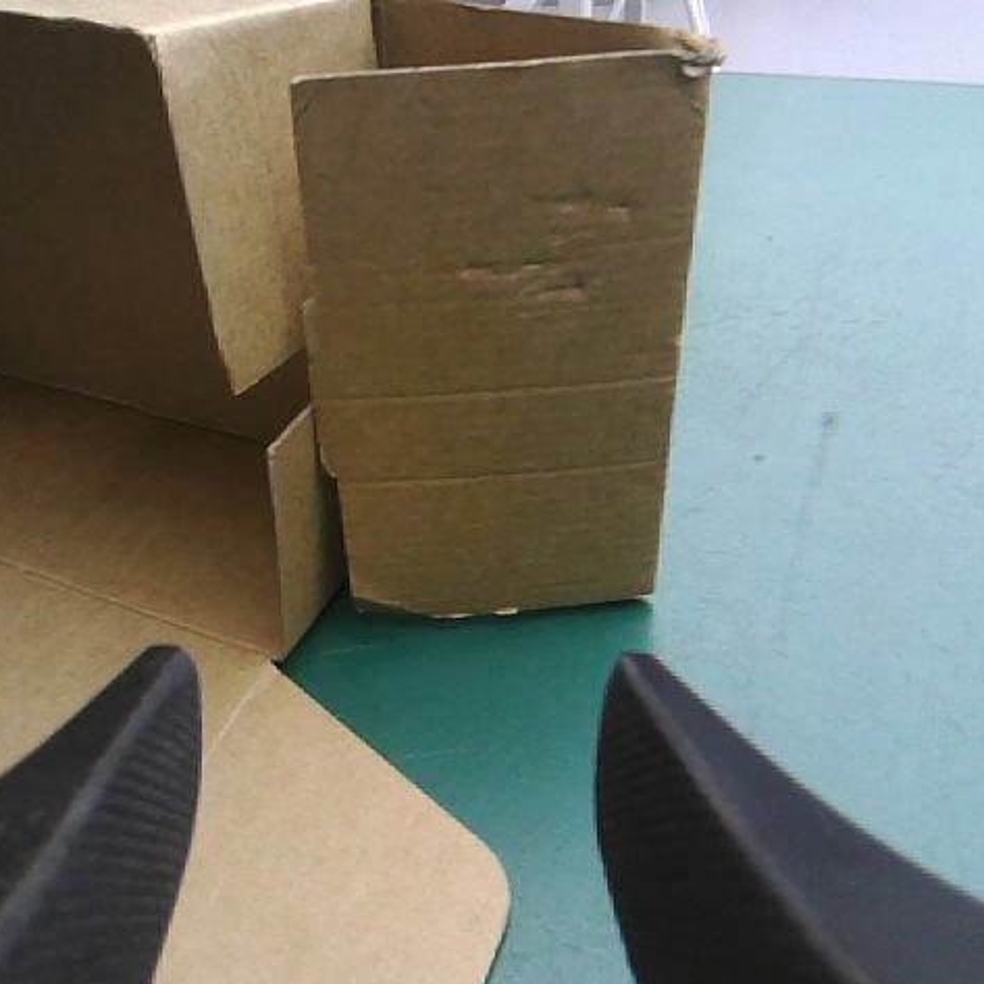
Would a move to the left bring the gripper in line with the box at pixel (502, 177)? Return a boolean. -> false
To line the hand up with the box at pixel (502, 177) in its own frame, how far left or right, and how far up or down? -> 0.027 meters to the right, then 0.046 meters up
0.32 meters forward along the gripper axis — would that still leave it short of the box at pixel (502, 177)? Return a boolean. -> false
